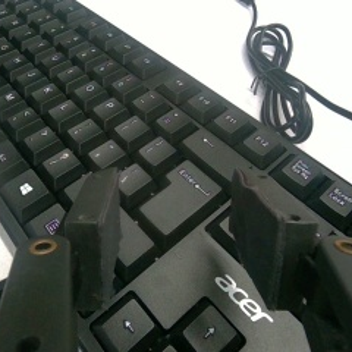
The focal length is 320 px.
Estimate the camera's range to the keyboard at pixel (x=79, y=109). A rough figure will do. around 170 millimeters
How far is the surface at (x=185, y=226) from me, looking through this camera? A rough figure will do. around 129 millimeters
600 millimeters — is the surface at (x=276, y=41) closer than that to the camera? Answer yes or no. yes
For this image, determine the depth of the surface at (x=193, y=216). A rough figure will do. around 131 millimeters
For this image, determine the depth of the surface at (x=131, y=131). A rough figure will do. around 155 millimeters
